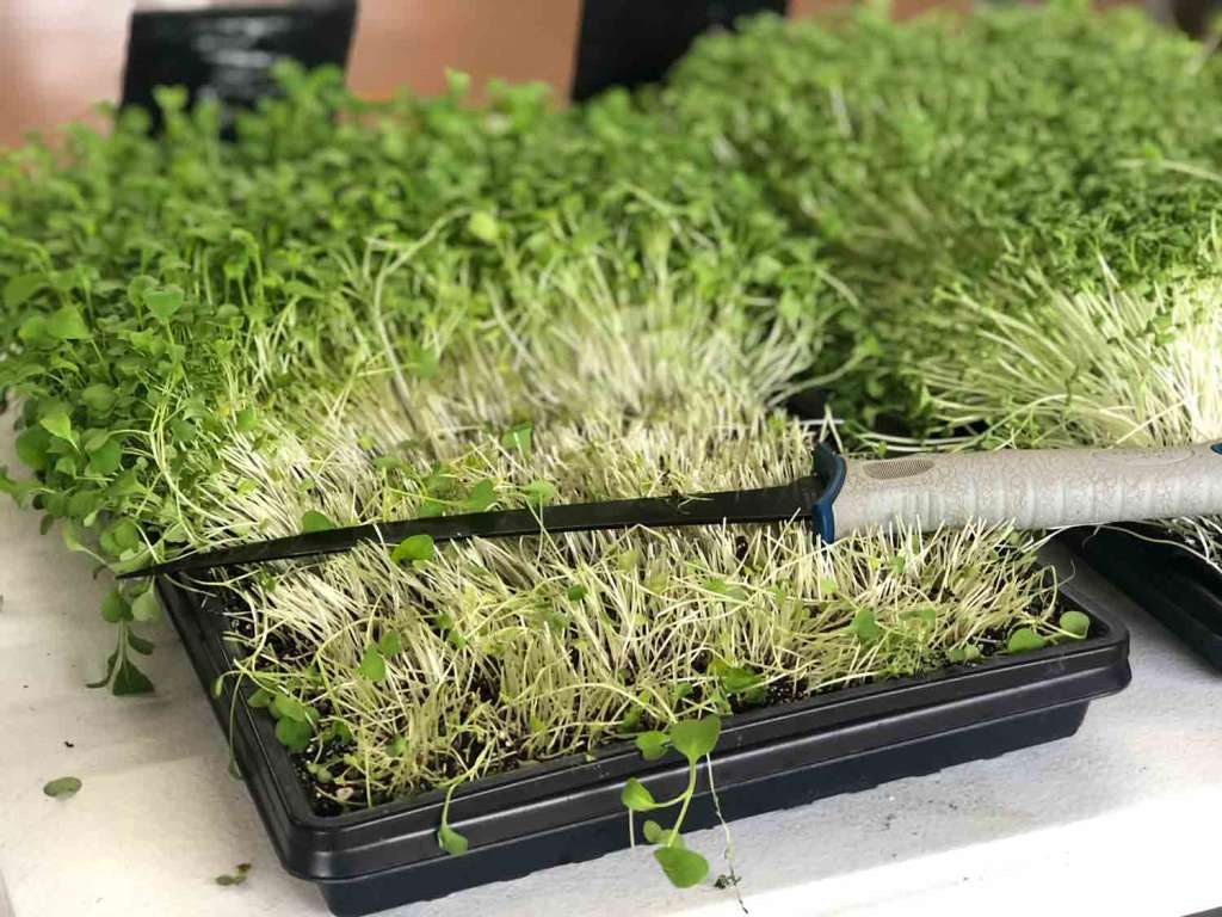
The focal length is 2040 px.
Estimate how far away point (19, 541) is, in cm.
85.8
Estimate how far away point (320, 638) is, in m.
0.71
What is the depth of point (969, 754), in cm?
69.1
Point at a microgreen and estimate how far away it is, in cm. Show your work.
Location: (645, 800)
Opposite edges: (671, 882), (678, 720)
Span in the image = sqrt((678 - 671)^2 + (882 - 720)^2) = 162 px
Real span ≈ 5.0 cm
Depth = focal length * real span / span in the image = 2040 * 5.0 / 162 = 63.0 cm
